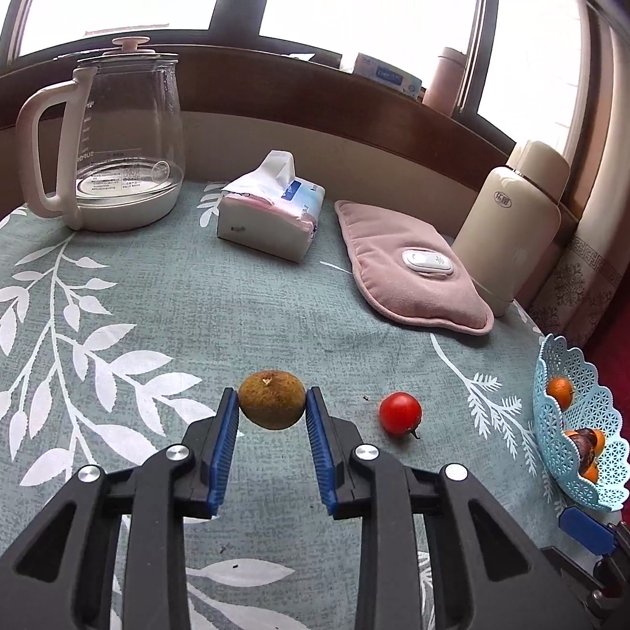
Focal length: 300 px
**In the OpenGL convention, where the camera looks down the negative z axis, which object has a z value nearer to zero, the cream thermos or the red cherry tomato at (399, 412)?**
the red cherry tomato

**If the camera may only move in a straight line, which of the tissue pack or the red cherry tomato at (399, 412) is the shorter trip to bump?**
the red cherry tomato

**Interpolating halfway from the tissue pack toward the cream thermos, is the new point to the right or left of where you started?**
right

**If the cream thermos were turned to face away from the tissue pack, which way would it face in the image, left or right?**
right

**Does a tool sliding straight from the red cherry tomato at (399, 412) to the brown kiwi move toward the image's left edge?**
yes

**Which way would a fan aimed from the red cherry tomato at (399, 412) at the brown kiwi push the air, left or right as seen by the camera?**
left

